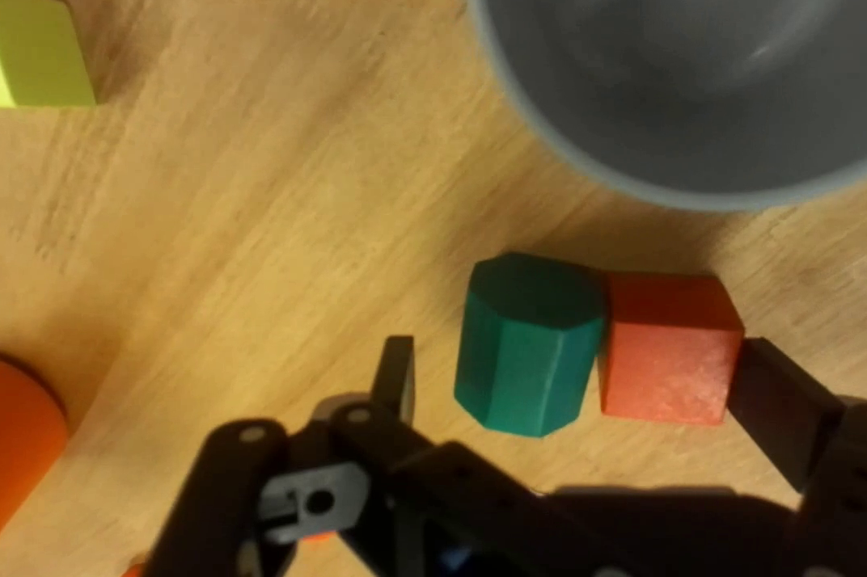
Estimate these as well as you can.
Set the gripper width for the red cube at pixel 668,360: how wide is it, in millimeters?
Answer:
33 millimeters, roughly.
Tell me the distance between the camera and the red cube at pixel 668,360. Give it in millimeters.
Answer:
It's 152 millimeters away.
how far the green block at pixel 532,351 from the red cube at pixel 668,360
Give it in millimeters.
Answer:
About 35 millimeters.
